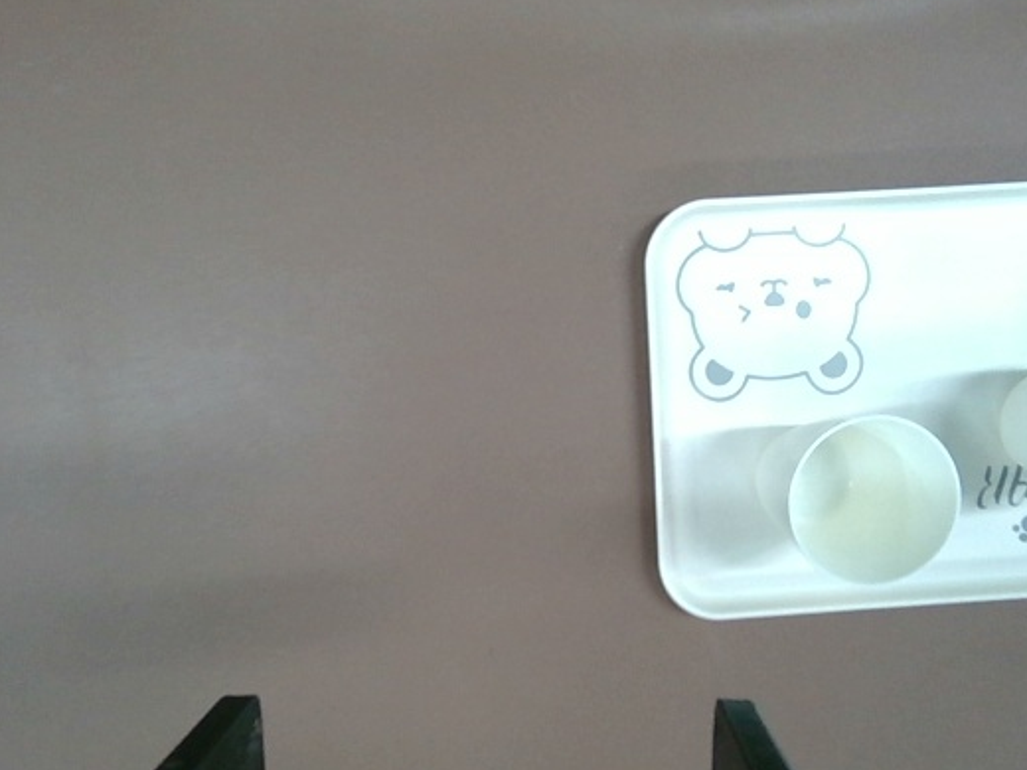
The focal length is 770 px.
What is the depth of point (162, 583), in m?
0.419
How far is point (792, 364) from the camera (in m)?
0.409
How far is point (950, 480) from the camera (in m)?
0.368
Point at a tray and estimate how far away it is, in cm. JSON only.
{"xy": [921, 295], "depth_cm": 40.6}
